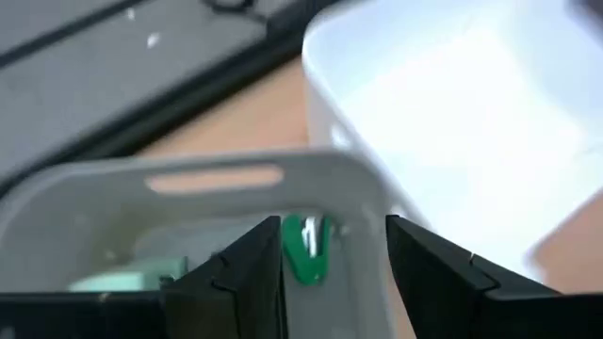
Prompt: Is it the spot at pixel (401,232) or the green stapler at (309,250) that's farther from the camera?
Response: The green stapler at (309,250).

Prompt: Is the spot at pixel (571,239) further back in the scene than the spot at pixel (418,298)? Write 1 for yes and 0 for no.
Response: 1

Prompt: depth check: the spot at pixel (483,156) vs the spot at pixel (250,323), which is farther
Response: The spot at pixel (483,156).

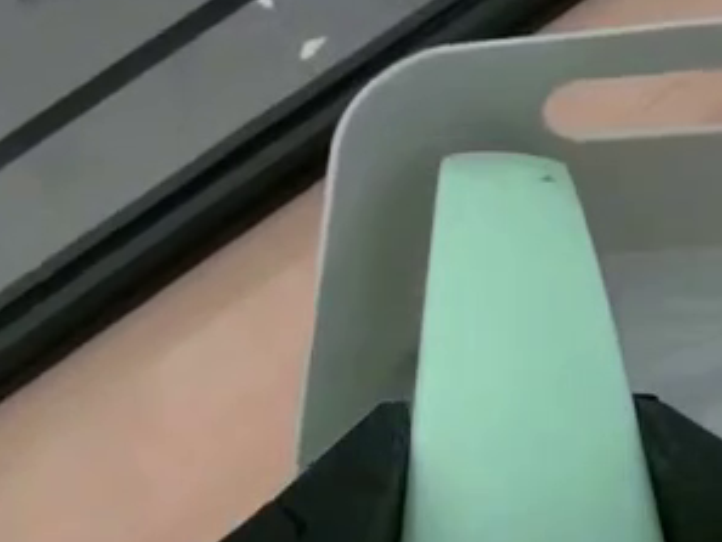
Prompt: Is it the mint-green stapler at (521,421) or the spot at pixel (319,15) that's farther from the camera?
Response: The spot at pixel (319,15).

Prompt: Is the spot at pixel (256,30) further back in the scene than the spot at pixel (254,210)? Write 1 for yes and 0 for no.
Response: 1

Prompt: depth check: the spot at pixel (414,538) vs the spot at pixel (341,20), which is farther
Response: The spot at pixel (341,20).

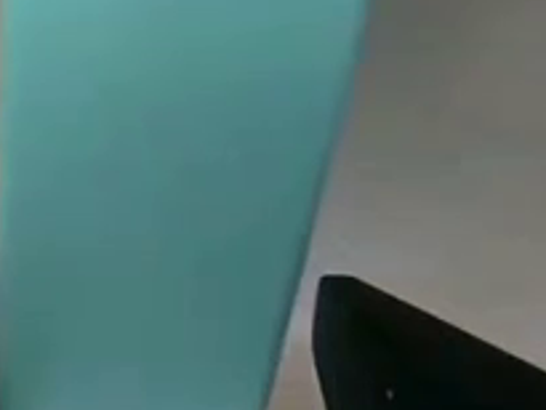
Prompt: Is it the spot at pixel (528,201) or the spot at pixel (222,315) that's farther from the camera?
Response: The spot at pixel (528,201).

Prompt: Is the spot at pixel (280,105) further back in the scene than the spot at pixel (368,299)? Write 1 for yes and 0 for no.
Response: 0

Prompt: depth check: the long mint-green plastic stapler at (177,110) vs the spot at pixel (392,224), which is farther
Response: The spot at pixel (392,224).

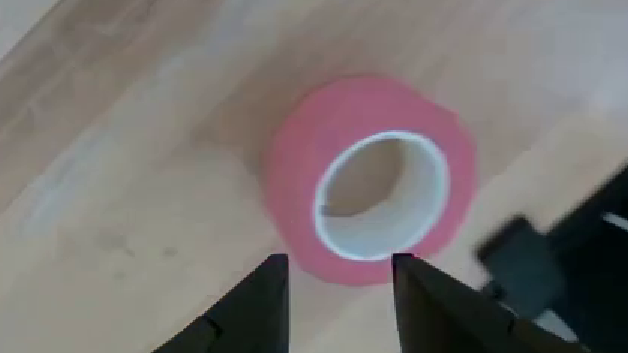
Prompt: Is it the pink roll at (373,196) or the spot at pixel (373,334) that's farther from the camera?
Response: The spot at pixel (373,334).

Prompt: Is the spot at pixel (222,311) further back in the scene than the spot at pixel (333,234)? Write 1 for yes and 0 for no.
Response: 0

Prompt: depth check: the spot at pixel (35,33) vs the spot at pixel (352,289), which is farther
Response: The spot at pixel (352,289).

